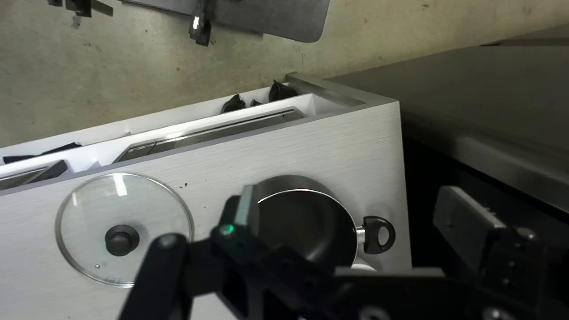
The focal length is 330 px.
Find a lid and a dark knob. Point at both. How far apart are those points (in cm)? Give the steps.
Lid: pixel (121, 209), depth ≈ 62.7 cm
Dark knob: pixel (121, 237), depth ≈ 58.4 cm
Gap in the image plane ≈ 4.8 cm
Depth gap = 62.7 − 58.4 = 4.3 cm
Straight-line distance = √(gap in the image plane² + depth gap²) = √(4.8² + 4.3²) = 6.4 cm
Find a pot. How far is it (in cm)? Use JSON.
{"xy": [303, 219], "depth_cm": 68.1}
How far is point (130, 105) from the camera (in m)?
1.46
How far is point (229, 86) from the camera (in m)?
1.50
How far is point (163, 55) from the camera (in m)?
1.42
